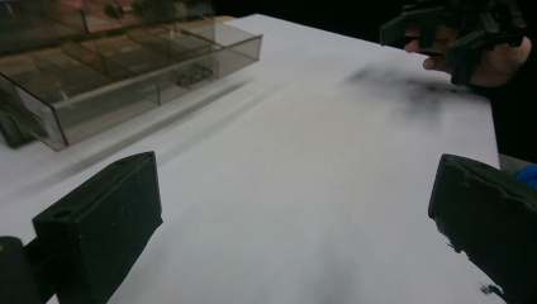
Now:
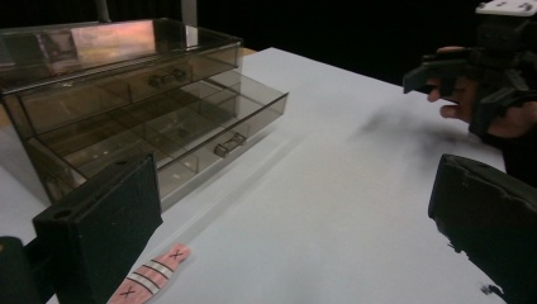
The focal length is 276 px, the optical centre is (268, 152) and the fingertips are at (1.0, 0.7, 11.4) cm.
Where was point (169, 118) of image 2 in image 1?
[134, 57]
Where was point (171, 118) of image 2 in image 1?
[136, 55]
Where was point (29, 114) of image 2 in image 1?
out of view
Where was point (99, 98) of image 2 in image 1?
[45, 19]
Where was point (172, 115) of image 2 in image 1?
[138, 55]
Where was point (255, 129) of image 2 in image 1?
[226, 70]
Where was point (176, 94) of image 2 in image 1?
[141, 31]
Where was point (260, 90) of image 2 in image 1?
[233, 34]
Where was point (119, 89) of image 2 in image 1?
[70, 13]
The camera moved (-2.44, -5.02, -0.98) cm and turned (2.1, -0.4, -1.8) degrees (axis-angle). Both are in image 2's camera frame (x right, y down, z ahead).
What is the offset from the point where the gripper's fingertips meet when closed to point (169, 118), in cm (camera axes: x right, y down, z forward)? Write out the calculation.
Same point in image 1: (134, 57)
Lens distortion: small
Corrected for the turn = (134, 57) rotated by (-2.1, 0.4, 1.8) degrees = (141, 64)
Shift in y = 64 - 118 = -54 px
Pixels from centre = 64 - 152 = -88 px
Depth = (focal length * move down - pixels from centre * move ahead) / shift = (276 * (-5.02) - (-88) * (-0.98)) / (-54) = (-1385.52 - 86.24) / (-54) = -1471.76 / (-54) = 27.3 cm
Right of the camera = (x - centre x) * depth / focal length = (169 - 268) * 27.3 / 276 = -9.8 cm
Down from the camera = (y - centre y) * depth / focal length = (118 - 152) * 27.3 / 276 = -3.4 cm
From the fingertips = (right, down, depth) - fingertips = (-9.8, -3.4, 27.3) - (1.0, 0.7, 11.4) = (-10.8, -4.1, 15.9) cm
Between the fingers? no
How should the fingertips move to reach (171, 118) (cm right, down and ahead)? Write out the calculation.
Same point in image 1: (136, 55)
Lens distortion: small
Corrected for the turn = (136, 55) rotated by (-2.1, 0.4, 1.8) degrees = (143, 63)
Shift in y = 63 - 118 = -55 px
Pixels from centre = 63 - 152 = -89 px
Depth = (focal length * move down - pixels from centre * move ahead) / shift = (276 * (-5.02) - (-89) * (-0.98)) / (-55) = (-1385.52 - 87.22) / (-55) = -1472.74 / (-55) = 26.8 cm
Right of the camera = (x - centre x) * depth / focal length = (171 - 268) * 26.8 / 276 = -9.4 cm
Down from the camera = (y - centre y) * depth / focal length = (118 - 152) * 26.8 / 276 = -3.3 cm
From the fingertips = (right, down, depth) - fingertips = (-9.4, -3.3, 26.8) - (1.0, 0.7, 11.4) = (-10.4, -4.0, 15.4) cm
Between the fingers? no
